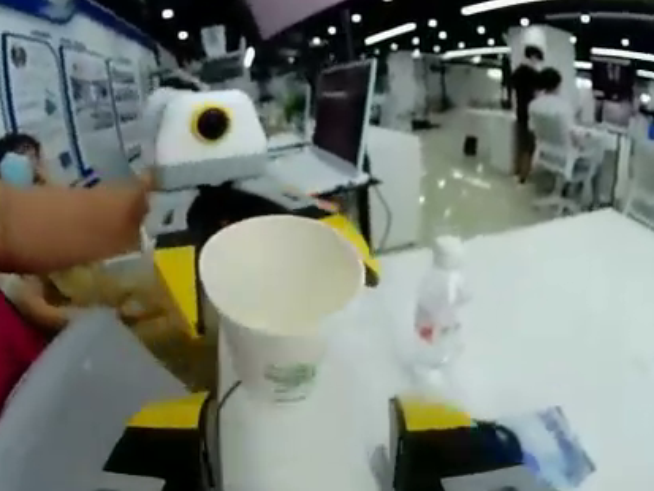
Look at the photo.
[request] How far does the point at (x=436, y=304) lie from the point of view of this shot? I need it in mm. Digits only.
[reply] 338
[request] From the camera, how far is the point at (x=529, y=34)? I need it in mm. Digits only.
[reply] 3458
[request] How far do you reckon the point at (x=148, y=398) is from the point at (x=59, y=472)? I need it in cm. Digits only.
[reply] 13.1
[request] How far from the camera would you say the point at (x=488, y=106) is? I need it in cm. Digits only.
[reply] 416.0
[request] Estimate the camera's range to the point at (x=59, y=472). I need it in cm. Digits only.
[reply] 15.1
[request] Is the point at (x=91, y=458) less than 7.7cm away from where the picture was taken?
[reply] No
